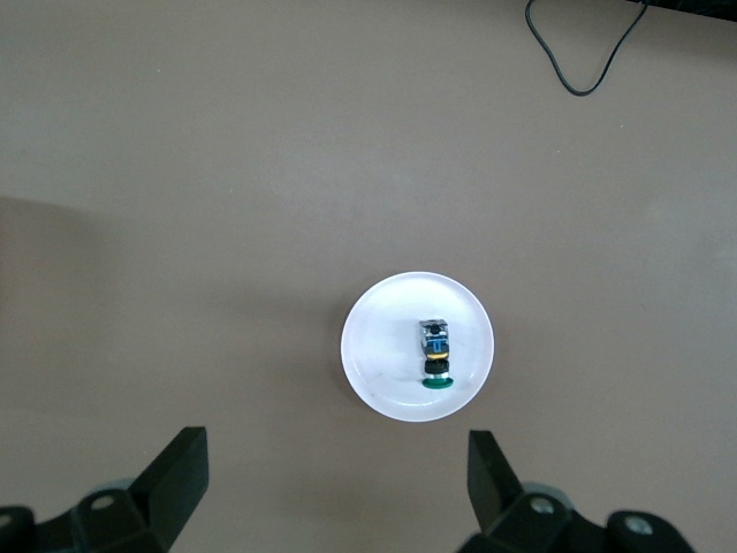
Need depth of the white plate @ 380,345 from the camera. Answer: 549 mm
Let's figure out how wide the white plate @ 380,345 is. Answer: 185 mm
